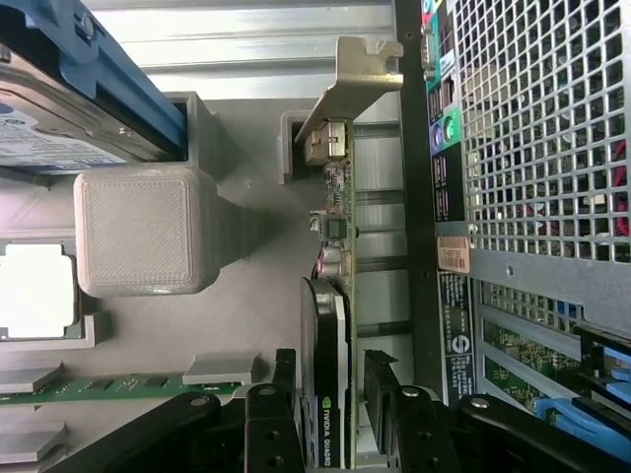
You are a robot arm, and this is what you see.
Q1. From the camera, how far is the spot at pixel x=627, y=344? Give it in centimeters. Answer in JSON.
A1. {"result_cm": 9.2}

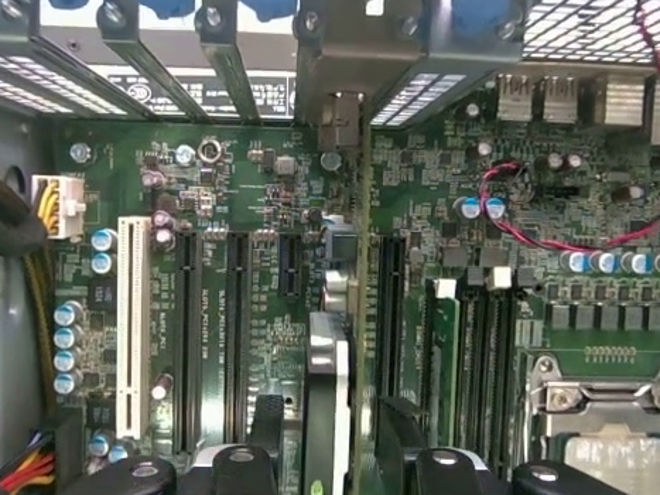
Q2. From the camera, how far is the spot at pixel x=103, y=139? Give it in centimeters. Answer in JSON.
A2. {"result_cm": 21.8}

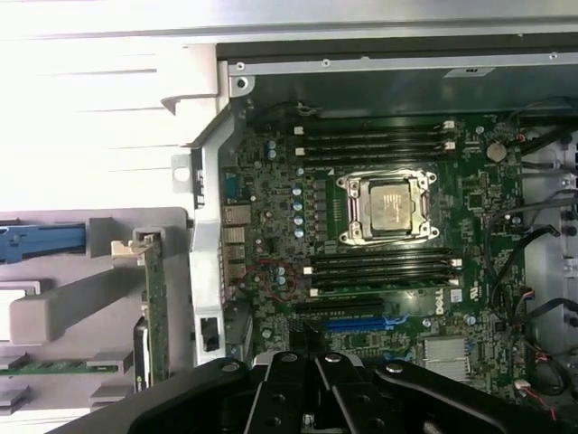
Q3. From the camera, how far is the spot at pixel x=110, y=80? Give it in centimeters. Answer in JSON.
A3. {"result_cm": 36.9}

